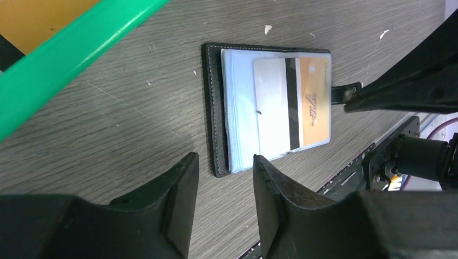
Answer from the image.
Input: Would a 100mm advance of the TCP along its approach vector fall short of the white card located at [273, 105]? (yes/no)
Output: no
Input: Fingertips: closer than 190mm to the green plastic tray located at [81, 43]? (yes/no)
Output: yes
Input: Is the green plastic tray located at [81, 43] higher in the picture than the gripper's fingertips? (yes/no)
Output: yes
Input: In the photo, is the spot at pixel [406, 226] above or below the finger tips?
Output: below
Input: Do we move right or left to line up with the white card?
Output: right
